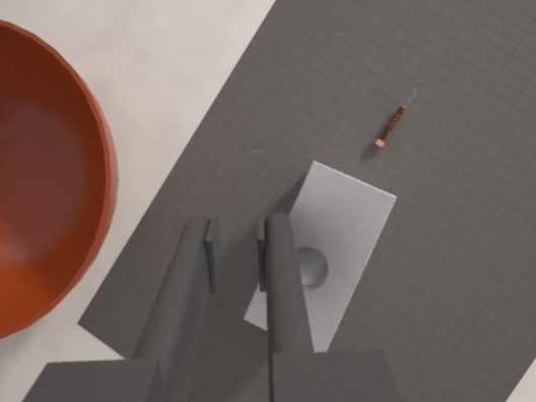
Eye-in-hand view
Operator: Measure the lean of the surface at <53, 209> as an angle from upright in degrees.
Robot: 90°
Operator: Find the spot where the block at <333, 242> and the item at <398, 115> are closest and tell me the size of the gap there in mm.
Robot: 29 mm
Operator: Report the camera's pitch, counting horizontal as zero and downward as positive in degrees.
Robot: 83°
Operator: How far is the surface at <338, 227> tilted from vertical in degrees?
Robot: 90°
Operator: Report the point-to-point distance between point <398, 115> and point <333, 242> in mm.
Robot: 111 mm
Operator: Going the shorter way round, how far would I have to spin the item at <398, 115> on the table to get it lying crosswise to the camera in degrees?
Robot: 57°
